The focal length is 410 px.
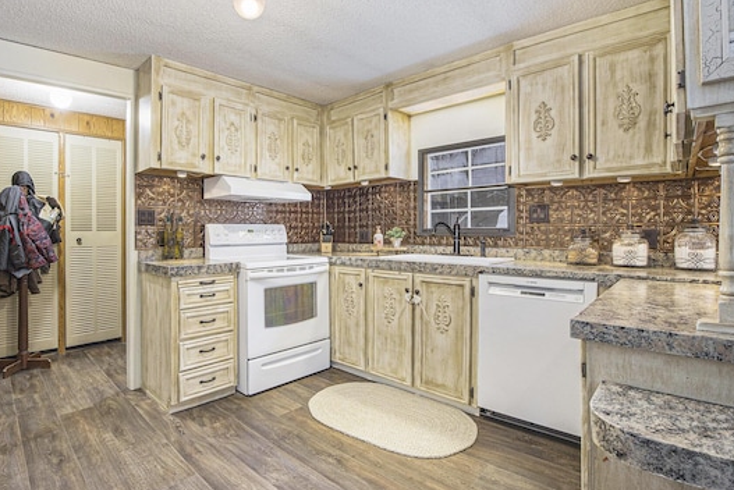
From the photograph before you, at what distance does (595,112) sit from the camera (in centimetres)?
241

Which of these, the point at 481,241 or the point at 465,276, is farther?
the point at 481,241

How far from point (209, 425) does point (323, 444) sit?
74cm

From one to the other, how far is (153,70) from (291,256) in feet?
5.81

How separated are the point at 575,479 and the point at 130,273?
3.01 meters

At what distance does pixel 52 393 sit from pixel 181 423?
122 cm

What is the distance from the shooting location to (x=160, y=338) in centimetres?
268

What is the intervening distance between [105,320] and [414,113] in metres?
3.66

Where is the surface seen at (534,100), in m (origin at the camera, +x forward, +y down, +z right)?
(2.62, -0.91, 1.04)

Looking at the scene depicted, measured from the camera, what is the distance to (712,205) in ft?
7.81

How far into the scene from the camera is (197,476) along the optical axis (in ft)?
6.21

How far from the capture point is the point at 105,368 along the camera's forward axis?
3336 mm

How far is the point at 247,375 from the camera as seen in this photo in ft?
9.24

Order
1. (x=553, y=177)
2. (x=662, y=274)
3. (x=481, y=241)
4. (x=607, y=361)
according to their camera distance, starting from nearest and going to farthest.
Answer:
(x=607, y=361) → (x=662, y=274) → (x=553, y=177) → (x=481, y=241)

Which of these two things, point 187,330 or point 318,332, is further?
point 318,332

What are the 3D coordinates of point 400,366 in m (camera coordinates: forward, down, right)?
(2.93, 0.87, 0.23)

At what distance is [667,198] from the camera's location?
2503 mm

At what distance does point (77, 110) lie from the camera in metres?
3.68

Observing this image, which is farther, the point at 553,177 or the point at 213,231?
the point at 213,231

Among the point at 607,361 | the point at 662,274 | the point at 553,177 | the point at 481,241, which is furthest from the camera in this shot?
the point at 481,241

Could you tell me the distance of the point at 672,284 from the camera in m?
1.87

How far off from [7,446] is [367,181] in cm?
299

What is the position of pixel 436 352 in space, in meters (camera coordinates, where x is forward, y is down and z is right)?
(2.73, 0.71, 0.45)
